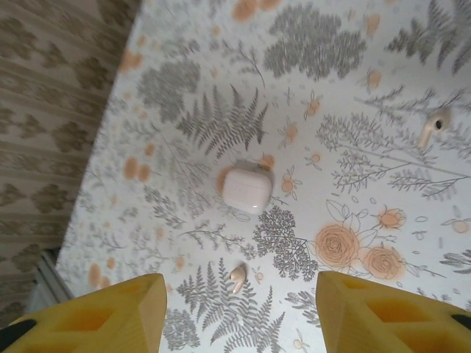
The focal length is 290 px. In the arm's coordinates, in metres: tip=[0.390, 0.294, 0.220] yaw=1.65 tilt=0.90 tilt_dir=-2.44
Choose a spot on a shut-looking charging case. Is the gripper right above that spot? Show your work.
Shut-looking charging case: pixel (246, 187)
Going straight down, the gripper lands at: (373, 261)
Gap right in the image ≈ -0.117 m
Gap up in the image ≈ 0.079 m
Image right, in the arm's axes = (cos(yaw), sin(yaw)) = (cos(1.65), sin(1.65)) = (-0.079, 0.997)
Image up, in the arm's axes = (-sin(yaw), cos(yaw)) = (-0.997, -0.079)
Move = gap right × image right + gap up × image up = -0.117 × (-0.079, 0.997) + 0.079 × (-0.997, -0.079) = (-0.070, -0.123) m
Goal = tip + move = (0.390, 0.294) + (-0.070, -0.123) = (0.320, 0.171) m
Length of the move = √((-0.070)² + (-0.123)²) = 0.142 m
Lined up (within 0.02 m)? 0.142 ≥ 0.02, so no
